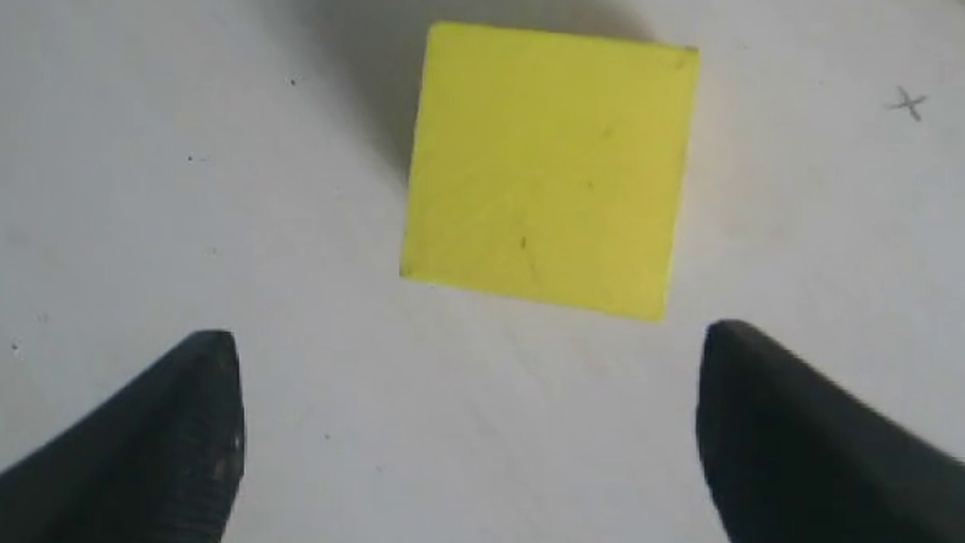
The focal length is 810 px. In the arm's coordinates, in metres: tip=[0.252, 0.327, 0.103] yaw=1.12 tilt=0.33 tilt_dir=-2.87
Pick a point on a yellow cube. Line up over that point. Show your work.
Yellow cube: pixel (543, 169)
Where the gripper would land: (524, 286)
Gap right in the picture ≈ 0.003 m
Gap up in the picture ≈ 0.026 m
Picture right, in the arm's axes = (cos(yaw), sin(yaw)) = (cos(1.12), sin(1.12)) = (0.436, 0.900)
Picture up, in the arm's axes = (-sin(yaw), cos(yaw)) = (-0.900, 0.436)
Move = gap right · picture right + gap up · picture up = 0.003 · (0.436, 0.900) + 0.026 · (-0.900, 0.436) = (-0.022, 0.014) m
Target = tip + move = (0.252, 0.327) + (-0.022, 0.014) = (0.230, 0.341) m
Length of the move = √((-0.022)² + 0.014²) = 0.026 m
Lined up already (within 0.02 m)? 0.026 ≥ 0.02, so no
